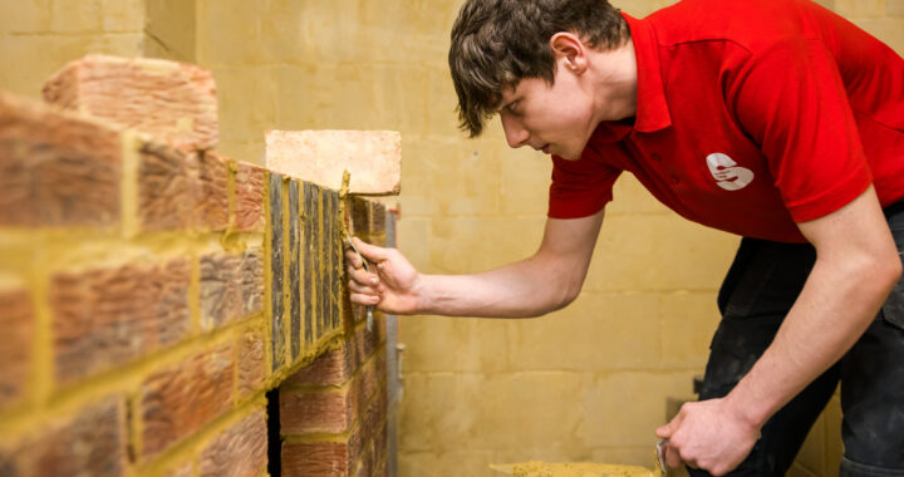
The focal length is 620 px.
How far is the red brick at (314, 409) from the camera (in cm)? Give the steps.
Edge pixels: (279, 411), (358, 407)
Actual size: about 18.1 cm
Size in pixels = sqrt((358 - 279)^2 + (411 - 407)^2) = 79 px
Depth = focal length * actual size / size in pixels = 620 * 18.1 / 79 = 142.1 cm
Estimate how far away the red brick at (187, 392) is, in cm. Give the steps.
Edge pixels: (235, 343), (141, 457)
Actual size: about 16.7 cm
Size in pixels = sqrt((235 - 141)^2 + (457 - 343)^2) = 148 px
Depth = focal length * actual size / size in pixels = 620 * 16.7 / 148 = 70.0 cm
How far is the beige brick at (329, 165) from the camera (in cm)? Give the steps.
Edge pixels: (265, 161), (401, 163)
Actual size: about 33.4 cm
Size in pixels = sqrt((401 - 265)^2 + (163 - 161)^2) = 136 px
Depth = focal length * actual size / size in pixels = 620 * 33.4 / 136 = 152.3 cm
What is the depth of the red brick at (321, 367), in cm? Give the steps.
Edge pixels: (284, 386), (352, 343)
Actual size: about 18.8 cm
Size in pixels = sqrt((352 - 284)^2 + (386 - 343)^2) = 80 px
Depth = focal length * actual size / size in pixels = 620 * 18.8 / 80 = 145.7 cm
